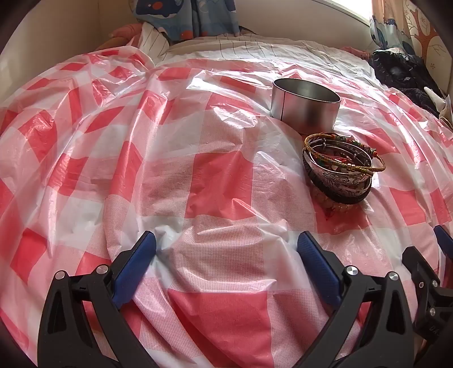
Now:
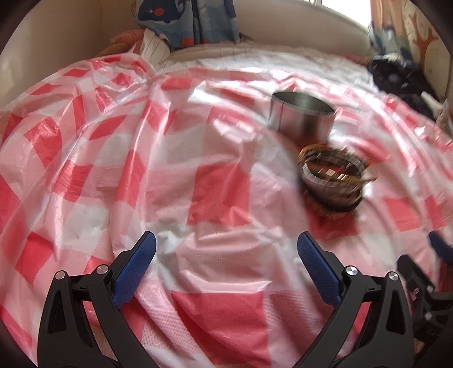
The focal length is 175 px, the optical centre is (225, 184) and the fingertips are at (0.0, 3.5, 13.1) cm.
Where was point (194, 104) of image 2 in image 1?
[192, 92]
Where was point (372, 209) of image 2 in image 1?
[380, 201]
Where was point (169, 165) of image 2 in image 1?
[166, 155]
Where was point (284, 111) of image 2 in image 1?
[286, 98]
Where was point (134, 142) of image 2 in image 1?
[130, 133]
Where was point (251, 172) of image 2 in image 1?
[253, 161]
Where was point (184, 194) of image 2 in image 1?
[182, 185]
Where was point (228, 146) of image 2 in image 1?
[228, 133]
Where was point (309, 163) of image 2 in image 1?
[314, 151]
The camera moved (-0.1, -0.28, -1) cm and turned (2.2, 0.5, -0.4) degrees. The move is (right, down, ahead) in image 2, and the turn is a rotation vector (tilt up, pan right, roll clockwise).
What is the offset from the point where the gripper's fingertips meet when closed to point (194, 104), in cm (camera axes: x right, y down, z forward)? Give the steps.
In image 1: (192, 92)
Lens distortion: too large to triangulate
Depth by eye ≈ 21.6 cm
Right of the camera ≈ -4.1 cm
Down from the camera ≈ -10.7 cm
Offset = (right, down, depth) - fingertips = (-4.1, -10.7, 21.6) - (0.0, 3.5, 13.1) = (-4.1, -14.2, 8.5) cm
Between the fingers? no
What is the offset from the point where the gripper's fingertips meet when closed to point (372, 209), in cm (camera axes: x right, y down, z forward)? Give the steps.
In image 1: (380, 201)
Lens distortion: too large to triangulate
Depth by eye ≈ 13.6 cm
Right of the camera ≈ 15.9 cm
Down from the camera ≈ 2.7 cm
Offset = (right, down, depth) - fingertips = (15.9, 2.7, 13.6) - (0.0, 3.5, 13.1) = (15.9, -0.8, 0.5) cm
Between the fingers? no
